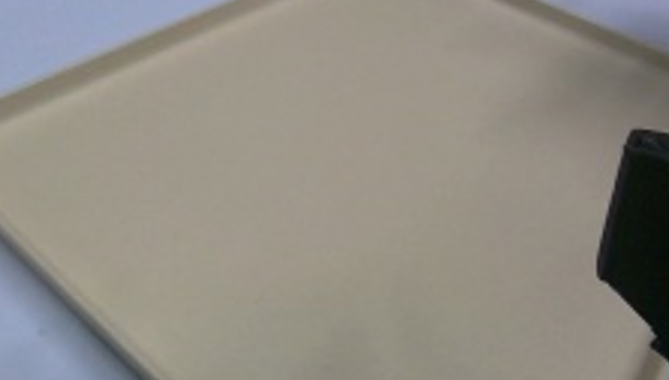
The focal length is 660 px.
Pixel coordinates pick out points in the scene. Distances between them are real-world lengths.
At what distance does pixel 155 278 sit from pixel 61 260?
0.035 metres

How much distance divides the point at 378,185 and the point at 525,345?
0.088 metres

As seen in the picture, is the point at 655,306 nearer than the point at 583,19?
Yes

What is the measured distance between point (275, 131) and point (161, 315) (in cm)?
11.8

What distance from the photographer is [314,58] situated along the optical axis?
36.7 centimetres

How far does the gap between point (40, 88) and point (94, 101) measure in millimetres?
26

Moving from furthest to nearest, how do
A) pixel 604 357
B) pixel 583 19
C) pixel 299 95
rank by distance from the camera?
pixel 583 19
pixel 299 95
pixel 604 357

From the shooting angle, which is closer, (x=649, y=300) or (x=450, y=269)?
(x=649, y=300)

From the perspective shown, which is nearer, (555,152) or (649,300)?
(649,300)

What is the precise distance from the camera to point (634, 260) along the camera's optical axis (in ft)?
0.306

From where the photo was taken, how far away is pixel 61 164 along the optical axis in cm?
26.2

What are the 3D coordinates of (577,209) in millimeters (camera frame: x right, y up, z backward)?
(108, -8, -323)

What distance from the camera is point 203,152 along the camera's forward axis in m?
0.290

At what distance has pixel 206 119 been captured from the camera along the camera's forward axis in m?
0.307

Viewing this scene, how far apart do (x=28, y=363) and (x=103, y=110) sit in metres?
0.132

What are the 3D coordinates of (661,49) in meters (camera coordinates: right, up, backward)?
(0.202, 0.090, -0.443)

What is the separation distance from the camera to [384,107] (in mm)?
348

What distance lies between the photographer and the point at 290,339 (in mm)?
232

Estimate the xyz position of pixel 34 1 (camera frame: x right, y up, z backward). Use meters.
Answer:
(-0.174, 0.109, -0.351)

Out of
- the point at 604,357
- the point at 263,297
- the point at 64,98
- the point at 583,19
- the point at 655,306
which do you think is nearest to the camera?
the point at 655,306

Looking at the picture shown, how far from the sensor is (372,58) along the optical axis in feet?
1.250

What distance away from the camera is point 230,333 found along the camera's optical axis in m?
0.227
